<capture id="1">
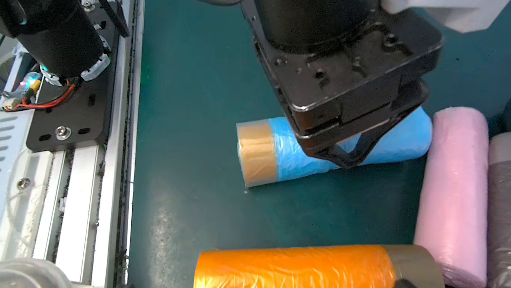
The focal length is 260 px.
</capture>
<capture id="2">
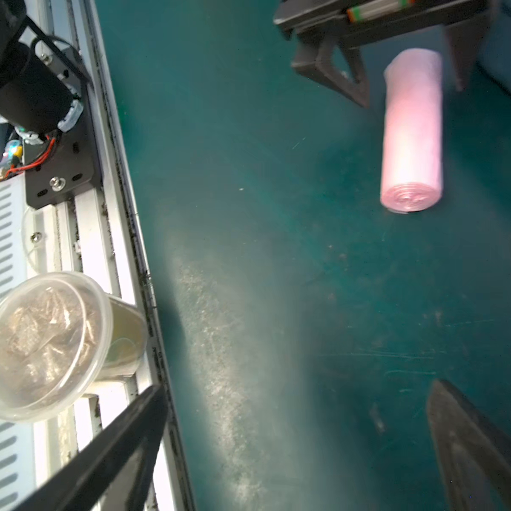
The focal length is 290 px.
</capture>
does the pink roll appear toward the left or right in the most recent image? right
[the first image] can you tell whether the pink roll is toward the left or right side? right
